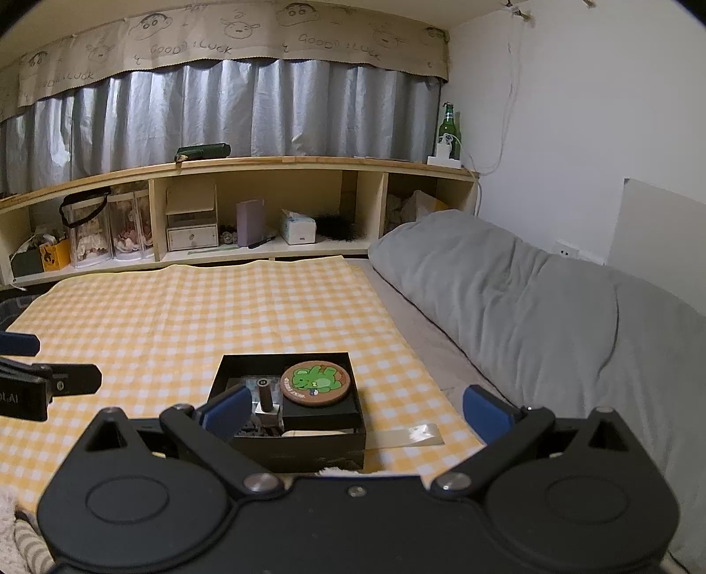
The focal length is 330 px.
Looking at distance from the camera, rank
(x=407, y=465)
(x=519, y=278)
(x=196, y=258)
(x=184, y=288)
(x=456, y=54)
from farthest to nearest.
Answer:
(x=456, y=54) > (x=196, y=258) > (x=184, y=288) > (x=519, y=278) > (x=407, y=465)

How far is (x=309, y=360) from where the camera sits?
1.647 ft

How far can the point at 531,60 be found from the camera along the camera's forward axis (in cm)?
69.1

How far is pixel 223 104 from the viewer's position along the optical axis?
0.956 metres

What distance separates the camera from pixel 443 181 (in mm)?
1238

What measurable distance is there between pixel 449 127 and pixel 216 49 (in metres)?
0.929

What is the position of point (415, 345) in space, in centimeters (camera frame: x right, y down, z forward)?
(11.5, 8.0, 66.6)

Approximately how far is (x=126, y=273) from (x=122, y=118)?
0.632 meters

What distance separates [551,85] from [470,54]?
0.456m

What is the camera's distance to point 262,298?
0.768 metres

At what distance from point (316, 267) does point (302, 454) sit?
2.158ft

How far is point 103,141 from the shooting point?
84.0 centimetres

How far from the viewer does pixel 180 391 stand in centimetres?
48.3

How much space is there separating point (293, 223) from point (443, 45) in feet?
3.349

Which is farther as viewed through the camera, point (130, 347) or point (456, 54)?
point (456, 54)

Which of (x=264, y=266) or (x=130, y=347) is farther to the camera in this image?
(x=264, y=266)

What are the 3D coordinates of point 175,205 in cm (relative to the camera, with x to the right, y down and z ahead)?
(-58.4, -31.8, 89.0)

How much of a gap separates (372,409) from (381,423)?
3.2 centimetres

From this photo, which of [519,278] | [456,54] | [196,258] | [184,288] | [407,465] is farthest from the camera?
[456,54]

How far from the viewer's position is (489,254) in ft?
2.464

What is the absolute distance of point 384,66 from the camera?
3.420ft

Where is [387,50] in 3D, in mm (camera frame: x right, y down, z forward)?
(111, -1016, 1010)
